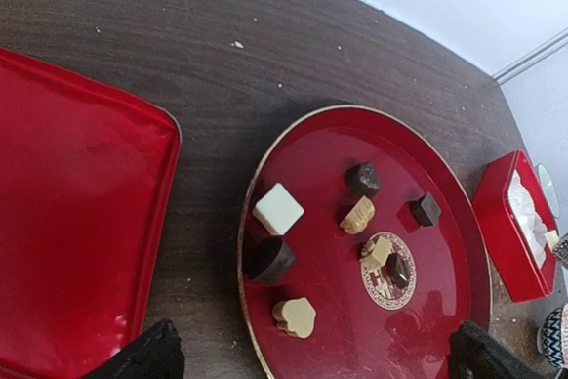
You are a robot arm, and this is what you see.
### Gripper fingertips to the white cube at <278, 209>, straight line: more than 2 inches? (Y/N)
Y

### Is the gap between the gripper fingertips and the flat red lid at <70, 223> larger than 8.9 inches, measured in a straight line? (Y/N)
N

